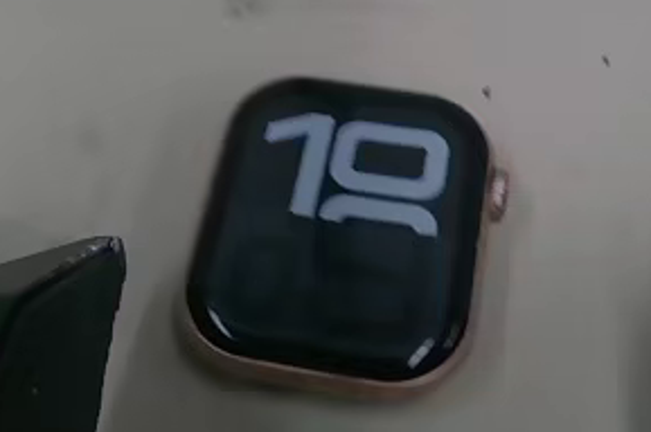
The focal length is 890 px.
the watch near (x=357, y=196) observed depth - 5 in
